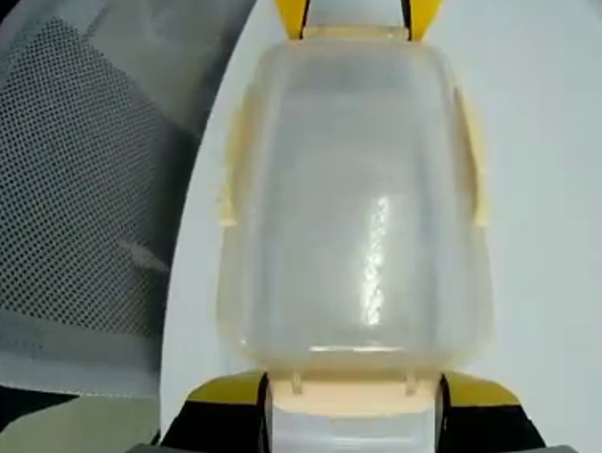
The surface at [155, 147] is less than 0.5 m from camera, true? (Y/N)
Y
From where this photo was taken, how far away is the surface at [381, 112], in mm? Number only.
188
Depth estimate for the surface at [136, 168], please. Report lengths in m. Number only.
0.244
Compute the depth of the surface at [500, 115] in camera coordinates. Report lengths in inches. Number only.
8.9
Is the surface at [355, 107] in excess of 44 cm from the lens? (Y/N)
N
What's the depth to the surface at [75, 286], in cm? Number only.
18.4
